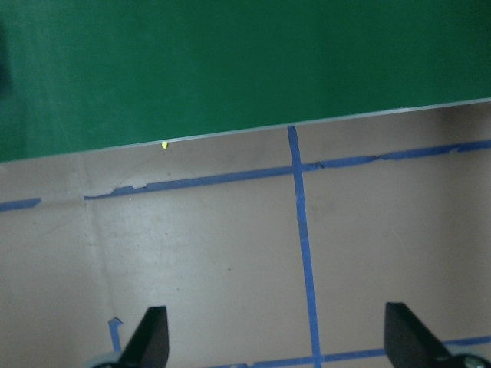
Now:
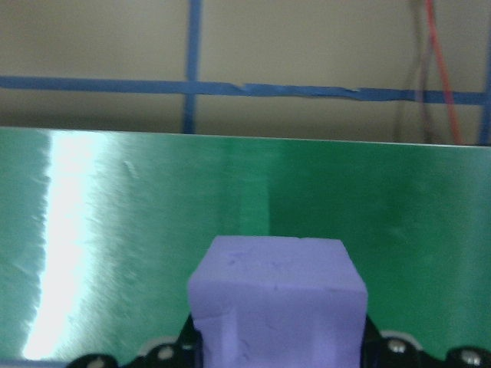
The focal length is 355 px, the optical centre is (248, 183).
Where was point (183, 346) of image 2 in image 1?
on the gripper
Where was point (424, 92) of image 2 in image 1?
out of view
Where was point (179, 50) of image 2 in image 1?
out of view
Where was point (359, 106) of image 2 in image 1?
out of view
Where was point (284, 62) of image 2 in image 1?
out of view
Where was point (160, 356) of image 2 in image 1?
on the gripper
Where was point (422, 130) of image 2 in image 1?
out of view
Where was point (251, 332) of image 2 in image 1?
out of view
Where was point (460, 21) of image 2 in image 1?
out of view
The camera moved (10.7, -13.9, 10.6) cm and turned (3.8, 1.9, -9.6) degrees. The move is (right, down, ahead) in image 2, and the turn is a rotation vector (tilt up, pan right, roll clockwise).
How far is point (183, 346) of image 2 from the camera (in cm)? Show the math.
In image 1: it moves with the camera, so can't triangulate
Depth ≈ 11.4 cm
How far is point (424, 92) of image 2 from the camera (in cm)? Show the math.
In image 1: out of view, so can't triangulate
Depth ≈ 29.9 cm
